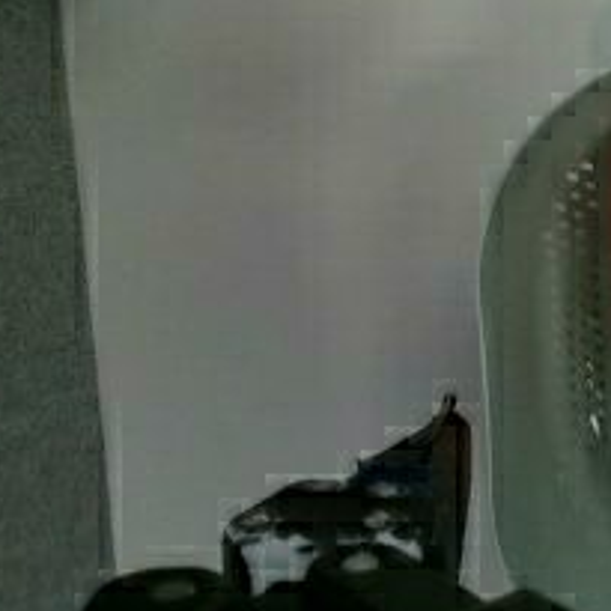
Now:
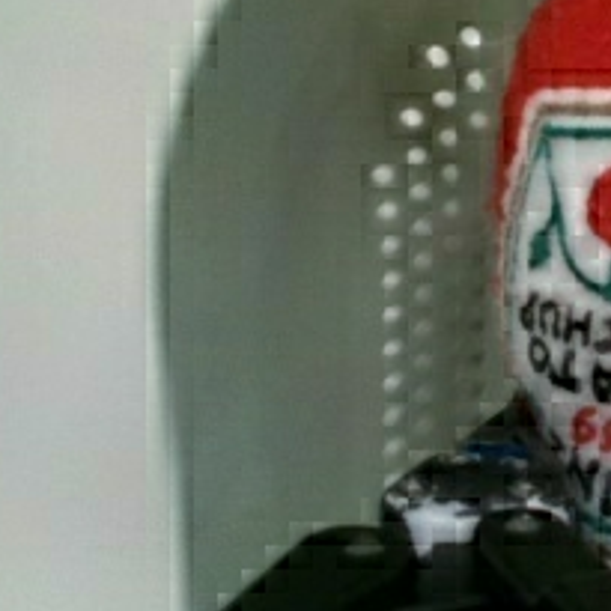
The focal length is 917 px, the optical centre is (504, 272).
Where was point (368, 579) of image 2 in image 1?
on the gripper
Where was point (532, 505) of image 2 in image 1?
on the gripper
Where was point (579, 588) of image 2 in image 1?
on the gripper
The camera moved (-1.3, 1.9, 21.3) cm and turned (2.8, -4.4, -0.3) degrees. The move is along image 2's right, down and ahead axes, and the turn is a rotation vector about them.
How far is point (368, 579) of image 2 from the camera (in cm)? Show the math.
Same point in image 1: it moves with the camera, so can't triangulate
Estimated depth: about 9.8 cm
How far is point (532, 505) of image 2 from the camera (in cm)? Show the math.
Same point in image 1: it moves with the camera, so can't triangulate
Estimated depth: about 11.7 cm
